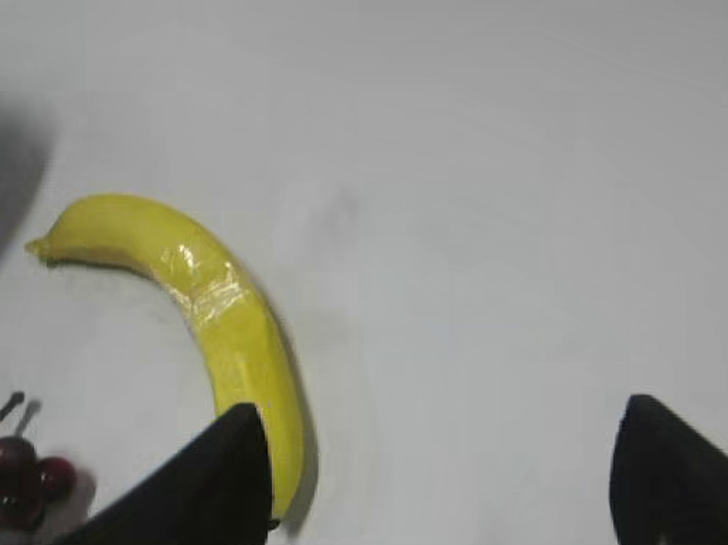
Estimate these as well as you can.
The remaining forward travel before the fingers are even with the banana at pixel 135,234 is 18.4 centimeters.
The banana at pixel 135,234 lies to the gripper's left.
